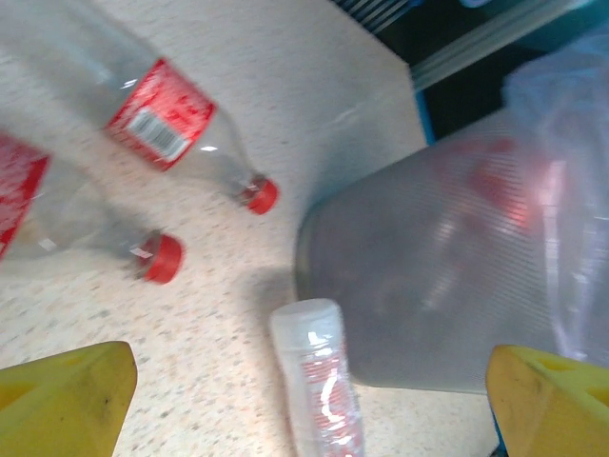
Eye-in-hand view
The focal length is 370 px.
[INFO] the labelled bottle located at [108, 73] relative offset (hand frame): left by 118 mm, up by 56 mm and forward by 162 mm
